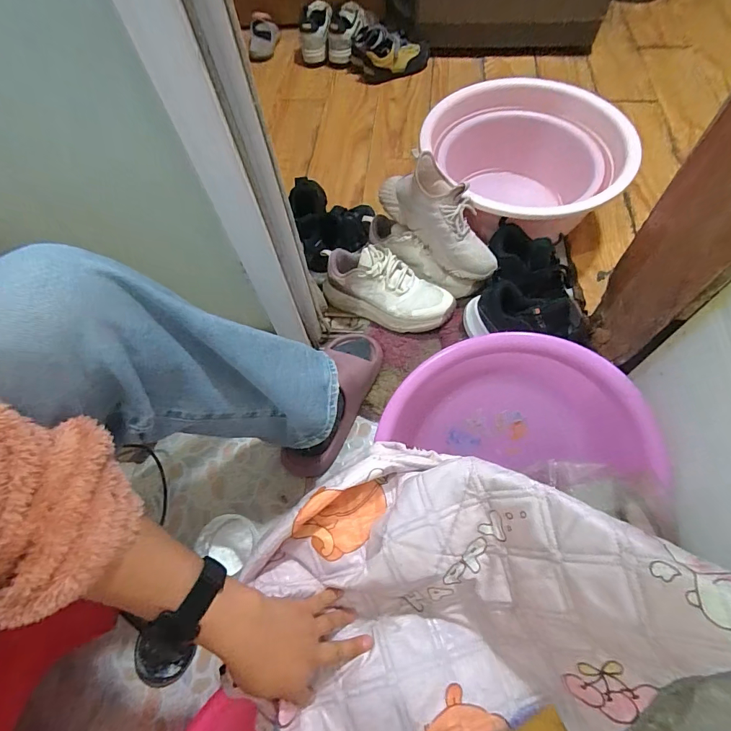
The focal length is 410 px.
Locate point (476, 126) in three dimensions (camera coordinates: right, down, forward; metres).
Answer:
(0.235, -0.504, 0.866)

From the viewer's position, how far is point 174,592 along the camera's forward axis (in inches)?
12.85

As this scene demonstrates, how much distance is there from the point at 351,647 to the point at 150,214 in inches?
21.78

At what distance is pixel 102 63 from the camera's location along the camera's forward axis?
358mm

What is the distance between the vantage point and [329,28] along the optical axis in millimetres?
1117

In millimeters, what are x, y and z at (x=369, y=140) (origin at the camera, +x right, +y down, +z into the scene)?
(10, -577, 1055)

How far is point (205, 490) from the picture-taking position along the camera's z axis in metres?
0.673

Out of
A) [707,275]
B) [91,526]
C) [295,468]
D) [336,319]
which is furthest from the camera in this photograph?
[336,319]

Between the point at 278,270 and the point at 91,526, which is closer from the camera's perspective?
the point at 91,526

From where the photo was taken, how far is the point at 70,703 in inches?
21.23

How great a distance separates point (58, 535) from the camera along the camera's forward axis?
0.267 m

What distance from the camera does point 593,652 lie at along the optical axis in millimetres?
399

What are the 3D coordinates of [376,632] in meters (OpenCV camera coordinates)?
(0.013, 0.299, 0.460)

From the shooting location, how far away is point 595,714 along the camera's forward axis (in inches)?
16.24

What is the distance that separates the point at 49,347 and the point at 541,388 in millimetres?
564

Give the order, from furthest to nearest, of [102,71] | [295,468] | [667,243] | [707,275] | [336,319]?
[336,319] > [295,468] > [667,243] > [707,275] > [102,71]

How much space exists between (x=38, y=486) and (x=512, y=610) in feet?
1.410

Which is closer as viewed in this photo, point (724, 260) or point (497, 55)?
point (724, 260)

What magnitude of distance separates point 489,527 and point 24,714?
23.00 inches

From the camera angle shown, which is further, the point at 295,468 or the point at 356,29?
the point at 356,29

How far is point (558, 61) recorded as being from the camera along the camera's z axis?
45.74 inches

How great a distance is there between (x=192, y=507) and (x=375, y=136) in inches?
37.73

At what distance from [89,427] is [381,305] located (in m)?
0.511
